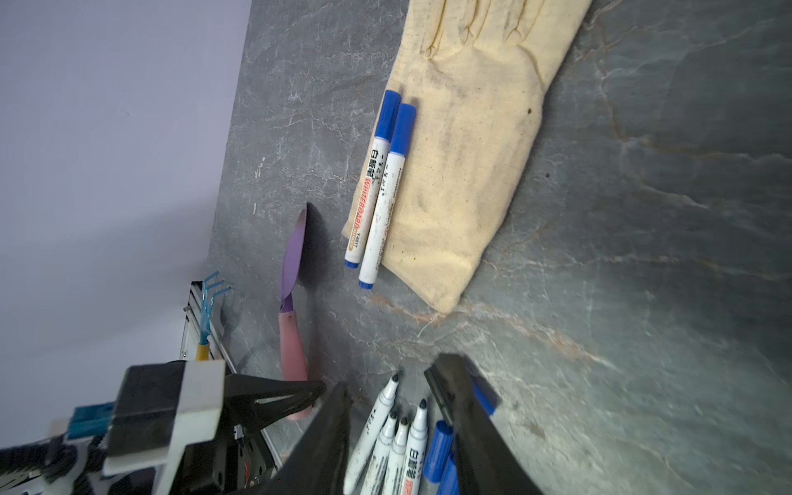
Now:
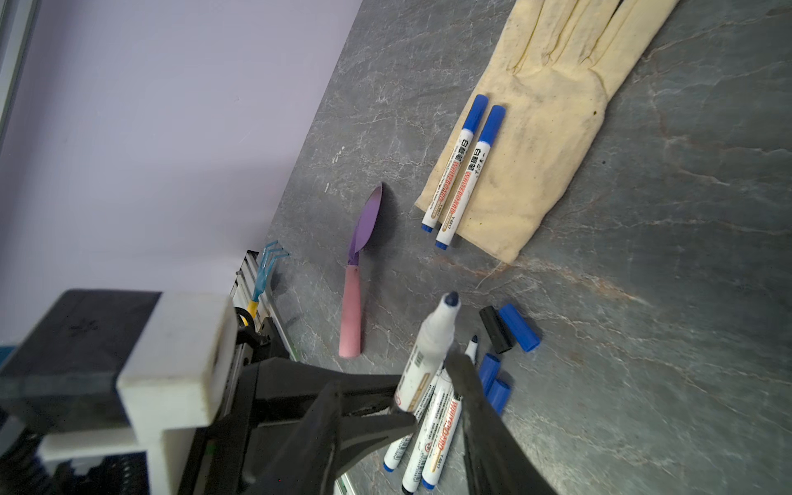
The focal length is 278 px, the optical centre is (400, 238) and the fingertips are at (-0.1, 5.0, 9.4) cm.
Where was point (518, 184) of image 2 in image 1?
[449, 208]
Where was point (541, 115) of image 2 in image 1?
[467, 115]
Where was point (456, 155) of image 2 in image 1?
[368, 171]
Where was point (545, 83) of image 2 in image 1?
[467, 70]
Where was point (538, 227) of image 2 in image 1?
[477, 265]
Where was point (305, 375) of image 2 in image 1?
out of view
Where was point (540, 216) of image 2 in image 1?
[477, 253]
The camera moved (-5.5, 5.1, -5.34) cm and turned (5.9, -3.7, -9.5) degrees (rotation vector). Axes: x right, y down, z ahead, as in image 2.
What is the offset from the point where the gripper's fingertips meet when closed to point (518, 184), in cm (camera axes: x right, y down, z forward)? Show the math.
Same point in image 1: (449, 208)
Lens distortion: small
Without the rotation = (449, 208) rotated by (-5.9, 3.7, 9.5) degrees = (469, 246)
Shift in y = 246 - 184 = 62 px
Pixels from centre = 246 - 238 = 8 px
Depth = (focal length × move down - pixels from centre × move ahead) / shift = (278 × 5.1 - 8 × (-5.34)) / 62 = (1417.8 - (-42.72)) / 62 = 1460.52 / 62 = 23.6 cm
Right of the camera ≈ 9.9 cm
Down from the camera ≈ -4.3 cm
From the fingertips = (right, down, depth) - fingertips = (9.9, -4.3, 23.6) - (-0.1, 5.0, 9.4) = (10.0, -9.3, 14.2) cm
Between the fingers? no
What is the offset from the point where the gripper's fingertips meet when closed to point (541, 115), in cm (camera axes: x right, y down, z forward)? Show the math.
Same point in image 1: (467, 115)
Lens distortion: small
Without the rotation = (467, 115) rotated by (-5.9, 3.7, 9.5) degrees = (500, 159)
Shift in y = 159 - 115 = 44 px
Pixels from centre = 159 - 238 = -79 px
Depth = (focal length × move down - pixels from centre × move ahead) / shift = (278 × 5.1 - (-79) × (-5.34)) / 44 = (1417.8 - 421.86) / 44 = 995.94 / 44 = 22.6 cm
Right of the camera ≈ 11.4 cm
Down from the camera ≈ -9.4 cm
From the fingertips = (right, down, depth) - fingertips = (11.4, -9.4, 22.6) - (-0.1, 5.0, 9.4) = (11.5, -14.4, 13.2) cm
Between the fingers? no
